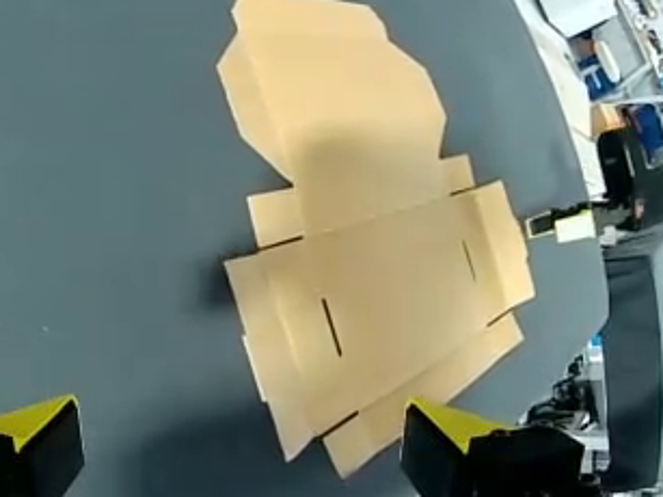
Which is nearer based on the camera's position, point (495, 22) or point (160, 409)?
point (160, 409)

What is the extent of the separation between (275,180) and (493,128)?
0.35 m

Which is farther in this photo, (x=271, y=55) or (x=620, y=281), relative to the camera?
(x=620, y=281)

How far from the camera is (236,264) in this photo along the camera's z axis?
295 mm

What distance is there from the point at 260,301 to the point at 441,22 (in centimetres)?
45.6

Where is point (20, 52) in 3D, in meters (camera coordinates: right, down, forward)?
(-0.196, -0.131, 0.226)

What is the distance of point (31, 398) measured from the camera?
20.2cm

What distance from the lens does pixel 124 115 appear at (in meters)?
0.27

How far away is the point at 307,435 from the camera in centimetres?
30.4

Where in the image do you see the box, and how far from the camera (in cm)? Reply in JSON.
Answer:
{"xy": [379, 234], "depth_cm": 38.0}

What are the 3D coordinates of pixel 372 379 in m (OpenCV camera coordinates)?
(0.034, 0.102, 0.348)

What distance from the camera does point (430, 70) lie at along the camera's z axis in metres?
0.49

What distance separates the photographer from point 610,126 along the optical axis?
121.22 inches

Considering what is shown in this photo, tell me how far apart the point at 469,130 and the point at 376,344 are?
0.954 feet

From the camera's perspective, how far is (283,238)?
32.2 centimetres

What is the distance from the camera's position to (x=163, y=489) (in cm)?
23.7

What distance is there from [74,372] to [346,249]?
21.6 cm

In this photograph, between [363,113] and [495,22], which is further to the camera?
[495,22]
